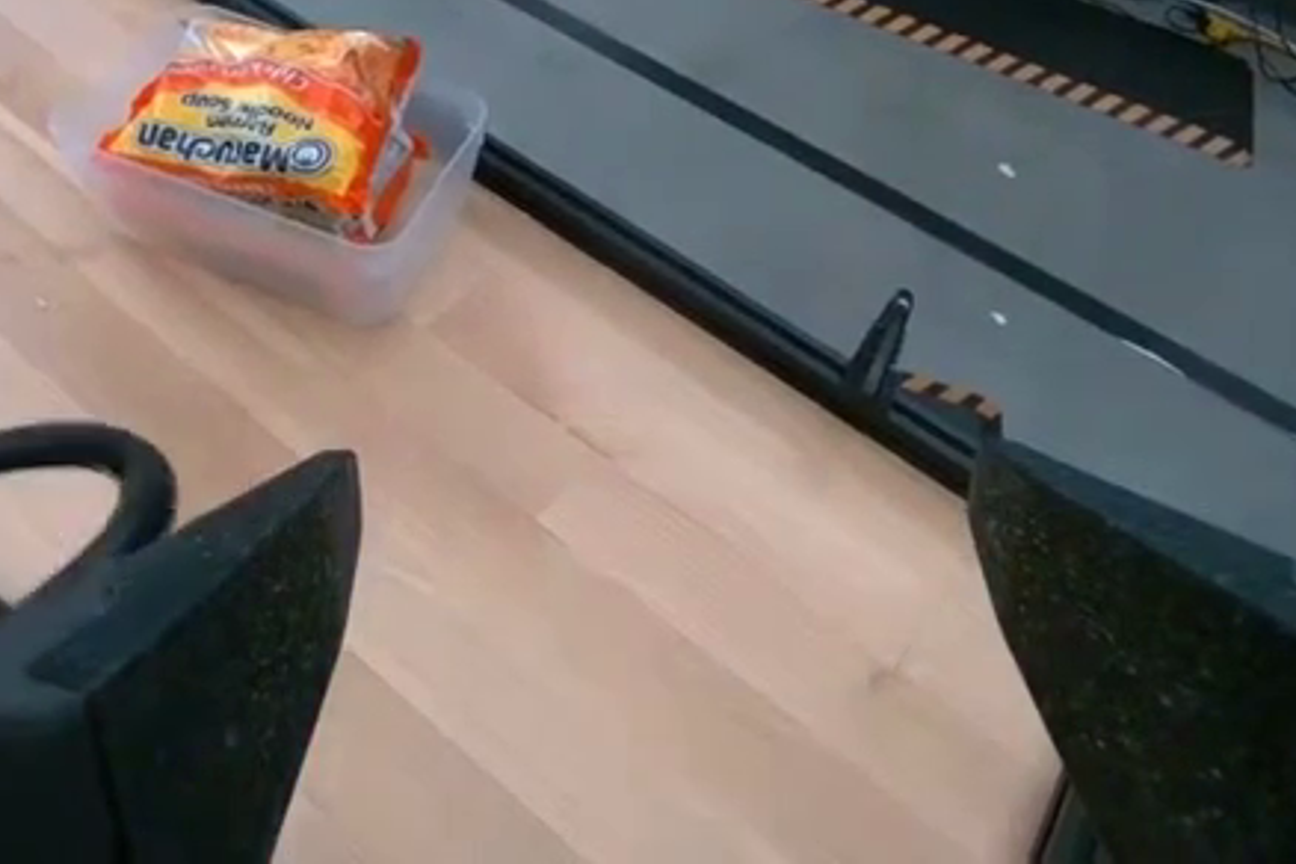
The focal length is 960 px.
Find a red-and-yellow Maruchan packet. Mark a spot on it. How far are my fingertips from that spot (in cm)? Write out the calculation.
Where the fingertips would meet: pixel (666, 491), depth: about 10.9 cm
Red-and-yellow Maruchan packet: pixel (267, 110), depth: about 45.3 cm
Ahead = object depth - fingertip depth = 45.3 - 10.9 = 34.4 cm
Right of the fingertips: about -15.5 cm
Down from the fingertips: about -12.1 cm
Total distance = sqrt(ahead^2 + right^2 + down^2) = sqrt(34.4^2 + (-15.5)^2 + (-12.1)^2) = 39.6 cm
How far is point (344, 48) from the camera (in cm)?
47.7
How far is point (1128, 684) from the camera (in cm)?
7.8
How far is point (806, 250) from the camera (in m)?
1.828
